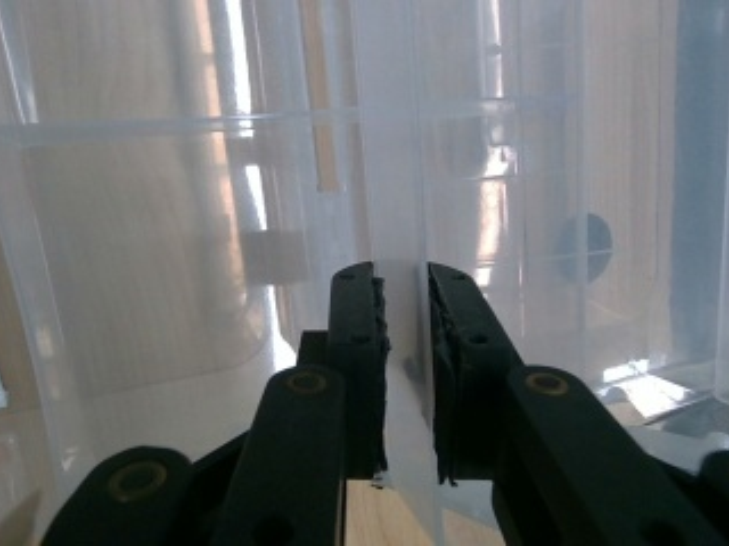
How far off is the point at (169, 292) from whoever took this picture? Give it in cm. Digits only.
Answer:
23.5
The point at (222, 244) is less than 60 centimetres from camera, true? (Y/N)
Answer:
Y.
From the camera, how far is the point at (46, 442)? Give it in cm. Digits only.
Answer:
24.1
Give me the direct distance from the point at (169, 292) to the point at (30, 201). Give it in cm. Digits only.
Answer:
7.0
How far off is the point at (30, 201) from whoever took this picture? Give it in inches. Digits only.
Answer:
8.4
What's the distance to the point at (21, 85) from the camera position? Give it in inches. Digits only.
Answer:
8.1
